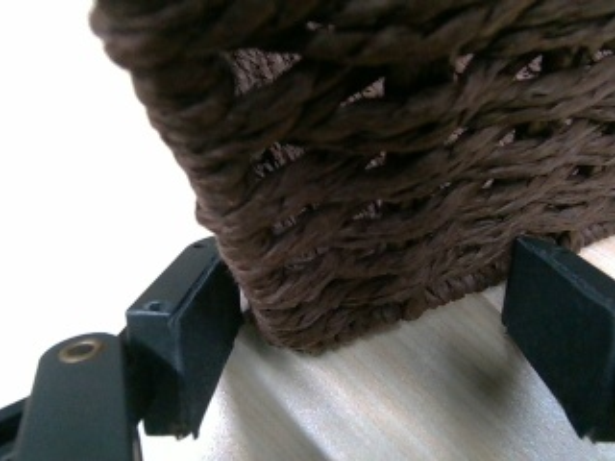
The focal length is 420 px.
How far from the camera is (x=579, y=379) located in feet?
0.219

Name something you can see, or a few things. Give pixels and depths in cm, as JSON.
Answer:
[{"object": "basket", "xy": [444, 162], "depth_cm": 5.7}]

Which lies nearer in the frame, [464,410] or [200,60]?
[200,60]

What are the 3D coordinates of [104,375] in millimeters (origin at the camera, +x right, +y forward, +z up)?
(-27, 56, -19)

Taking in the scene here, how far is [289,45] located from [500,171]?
0.040 m

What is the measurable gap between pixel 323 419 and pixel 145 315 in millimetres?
56

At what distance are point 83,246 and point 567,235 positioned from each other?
0.126m

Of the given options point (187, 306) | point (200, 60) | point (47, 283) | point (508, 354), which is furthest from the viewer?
point (47, 283)

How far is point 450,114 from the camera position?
0.163 ft

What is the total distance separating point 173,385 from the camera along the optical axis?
0.217 feet

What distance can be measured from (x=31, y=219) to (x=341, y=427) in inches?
4.17

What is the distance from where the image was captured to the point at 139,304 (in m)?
0.066

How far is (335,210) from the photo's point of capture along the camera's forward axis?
0.200 feet

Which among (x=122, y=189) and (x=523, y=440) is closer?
(x=523, y=440)

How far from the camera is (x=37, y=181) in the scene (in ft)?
0.440

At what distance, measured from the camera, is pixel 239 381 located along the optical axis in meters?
0.092

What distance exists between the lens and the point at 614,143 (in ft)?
0.215

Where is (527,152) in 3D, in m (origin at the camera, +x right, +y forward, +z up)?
(0.033, 0.061, 0.012)
